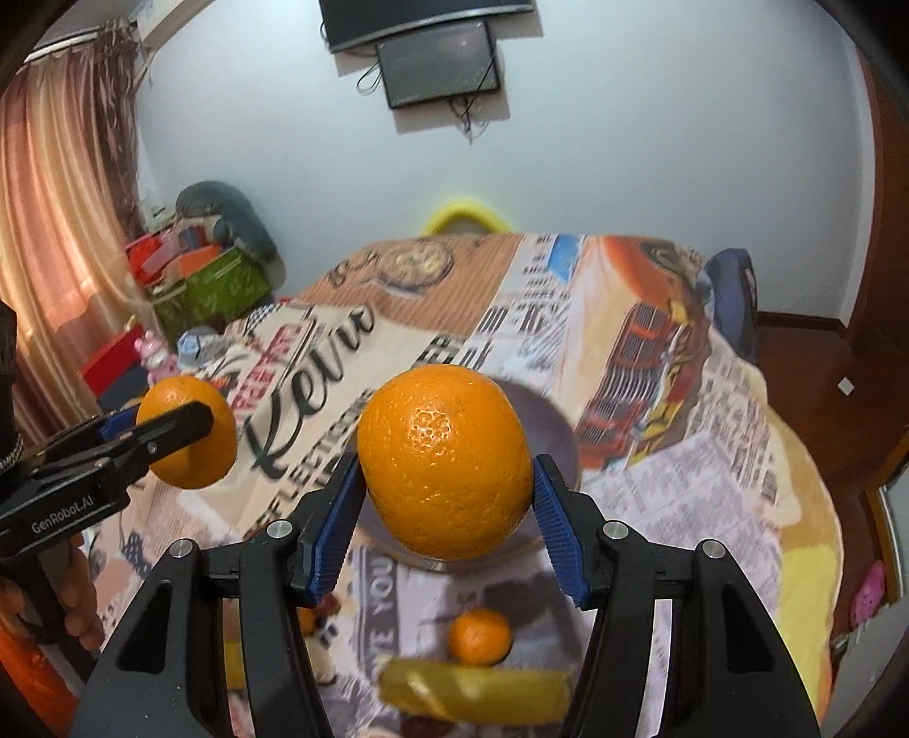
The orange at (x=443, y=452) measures 5.0 centimeters across.
